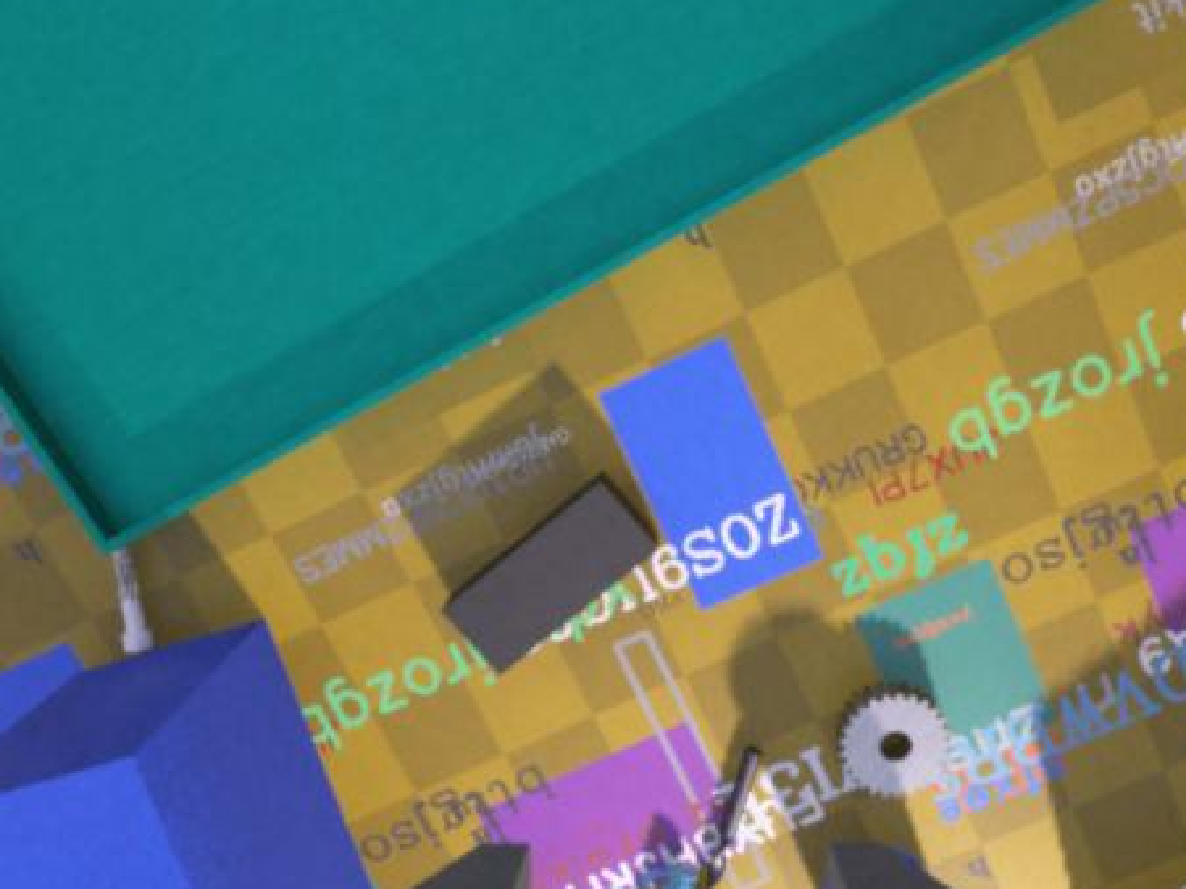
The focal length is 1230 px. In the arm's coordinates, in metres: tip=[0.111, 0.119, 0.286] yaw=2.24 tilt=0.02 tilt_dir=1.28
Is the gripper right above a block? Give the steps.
Block: at (550, 574)
Going straight down, the gripper lands at: (666, 474)
Error right in the picture ~ -0.033 m
Error up in the picture ~ -0.025 m
Picture right, in the arm's axes = (cos(yaw), sin(yaw)) = (cos(2.24), sin(2.24)) = (-0.620, 0.784)
Picture up, in the arm's axes = (-sin(yaw), cos(yaw)) = (-0.784, -0.620)
Move = error right * picture right + error up * picture up = -0.033 * (-0.620, 0.784) + (-0.025) * (-0.784, -0.620) = (0.040, -0.010) m
New position = tip + move = (0.111, 0.119) + (0.040, -0.010) = (0.151, 0.109) m
Length of the move = sqrt(0.040**2 + (-0.010)**2) = 0.041 m
Lined up (within 0.02 m)? 0.041 >= 0.02, so no
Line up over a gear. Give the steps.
Gear: at (903, 756)
Going straight down, the gripper lands at: (666, 474)
Error right in the picture ~ 0.069 m
Error up in the picture ~ -0.084 m
Picture right, in the arm's axes = (cos(yaw), sin(yaw)) = (cos(2.24), sin(2.24)) = (-0.620, 0.784)
Picture up, in the arm's axes = (-sin(yaw), cos(yaw)) = (-0.784, -0.620)
Move = error right * picture right + error up * picture up = 0.069 * (-0.620, 0.784) + (-0.084) * (-0.784, -0.620) = (0.023, 0.106) m
New position = tip + move = (0.111, 0.119) + (0.023, 0.106) = (0.134, 0.225) m
Length of the move = sqrt(0.023**2 + 0.106**2) = 0.108 m
Lined up before moving (within 0.02 m)? 0.108 >= 0.02, so no
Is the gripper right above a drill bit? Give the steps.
Drill bit: at (727, 832)
Going straight down, the gripper lands at: (666, 474)
Error right in the picture ~ 0.018 m
Error up in the picture ~ -0.110 m
Picture right, in the arm's axes = (cos(yaw), sin(yaw)) = (cos(2.24), sin(2.24)) = (-0.620, 0.784)
Picture up, in the arm's axes = (-sin(yaw), cos(yaw)) = (-0.784, -0.620)
Move = error right * picture right + error up * picture up = 0.018 * (-0.620, 0.784) + (-0.110) * (-0.784, -0.620) = (0.075, 0.082) m
New position = tip + move = (0.111, 0.119) + (0.075, 0.082) = (0.186, 0.201) m
Length of the move = sqrt(0.075**2 + 0.082**2) = 0.111 m
Lined up (within 0.02 m)? 0.111 >= 0.02, so no
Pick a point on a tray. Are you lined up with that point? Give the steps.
Tray: at (358, 122)
Going straight down, the gripper lands at: (666, 474)
Error right in the picture ~ -0.080 m
Error up in the picture ~ 0.095 m
Picture right, in the arm's axes = (cos(yaw), sin(yaw)) = (cos(2.24), sin(2.24)) = (-0.620, 0.784)
Picture up, in the arm's axes = (-sin(yaw), cos(yaw)) = (-0.784, -0.620)
Move = error right * picture right + error up * picture up = -0.080 * (-0.620, 0.784) + 0.095 * (-0.784, -0.620) = (-0.025, -0.122) m
New position = tip + move = (0.111, 0.119) + (-0.025, -0.122) = (0.086, -0.003) m
Length of the move = sqrt((-0.025)**2 + (-0.122)**2) = 0.125 m
Lined up (within 0.02 m)? 0.125 >= 0.02, so no
